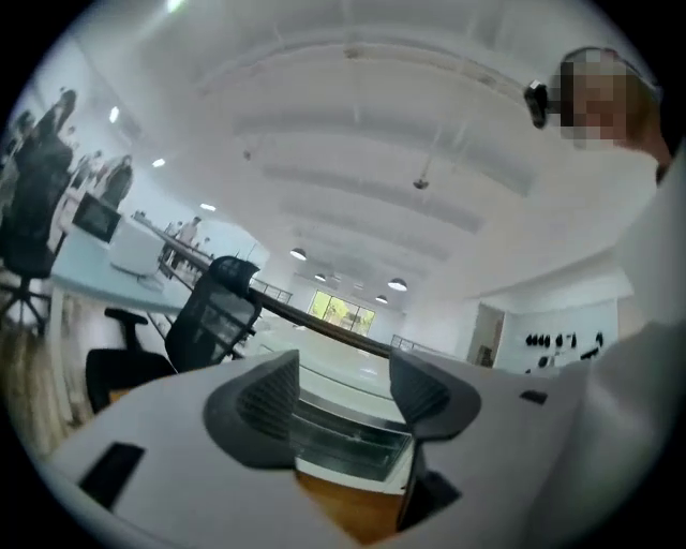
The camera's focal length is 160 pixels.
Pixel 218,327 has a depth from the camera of 62 centimeters.
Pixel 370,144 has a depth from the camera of 221 centimeters.
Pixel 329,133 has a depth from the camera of 218 centimeters.
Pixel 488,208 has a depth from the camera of 220 centimeters.
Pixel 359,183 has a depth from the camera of 314 centimeters.
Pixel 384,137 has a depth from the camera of 199 centimeters.
